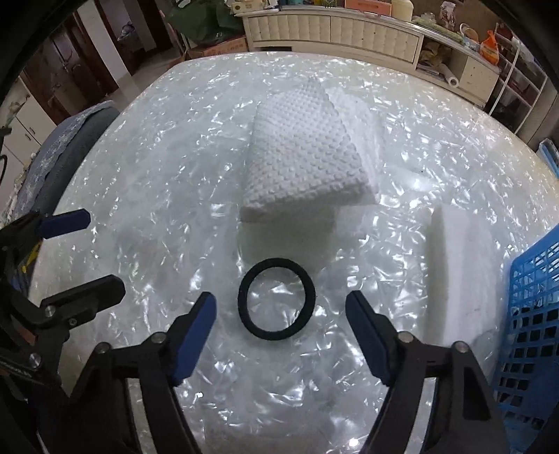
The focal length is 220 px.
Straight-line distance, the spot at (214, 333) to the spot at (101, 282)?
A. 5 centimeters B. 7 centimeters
B
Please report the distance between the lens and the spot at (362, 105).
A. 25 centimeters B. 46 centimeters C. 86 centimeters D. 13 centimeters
D
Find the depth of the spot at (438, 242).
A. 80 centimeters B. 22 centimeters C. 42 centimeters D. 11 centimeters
D
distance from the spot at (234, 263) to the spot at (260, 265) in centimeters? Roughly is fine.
2 centimeters
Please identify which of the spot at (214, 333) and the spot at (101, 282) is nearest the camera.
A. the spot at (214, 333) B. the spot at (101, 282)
B
